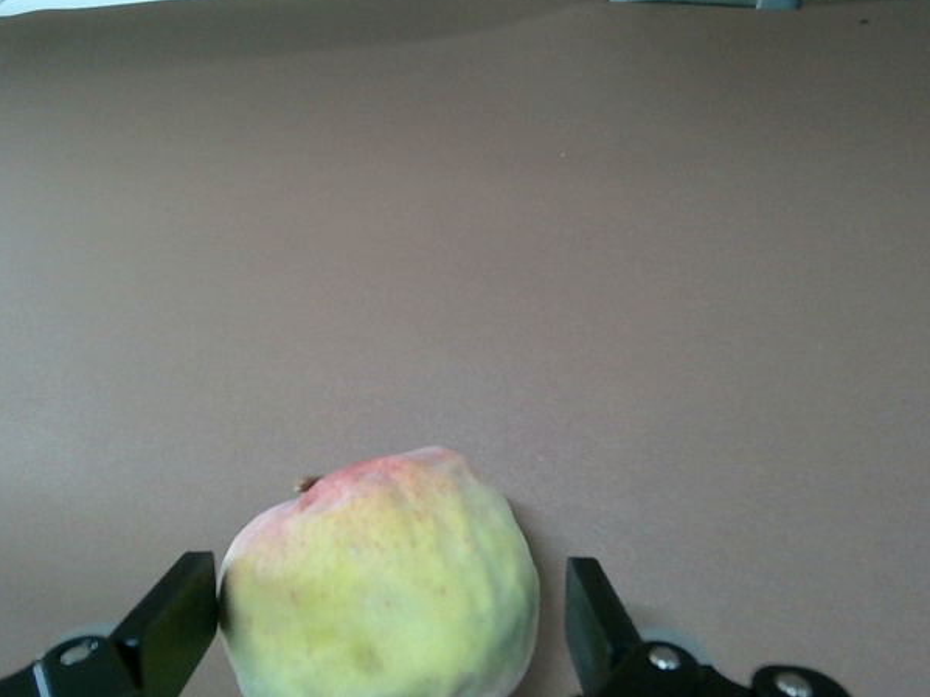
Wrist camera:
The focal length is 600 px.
(1) how far r the fingers from the peach at (381, 599)
a) 2.2 inches
b) 3.5 inches
c) 1.4 inches
Solution: c
